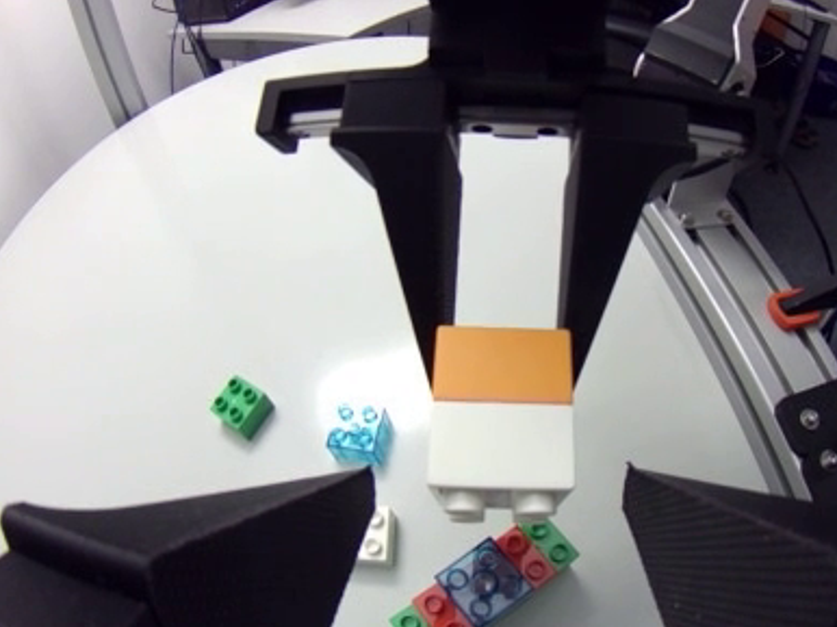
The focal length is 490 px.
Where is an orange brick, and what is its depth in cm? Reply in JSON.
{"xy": [501, 365], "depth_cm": 11.2}
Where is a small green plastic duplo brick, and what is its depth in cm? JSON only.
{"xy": [241, 406], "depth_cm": 29.3}
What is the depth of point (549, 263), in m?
0.39
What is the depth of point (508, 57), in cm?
11.4
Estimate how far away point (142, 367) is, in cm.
33.1
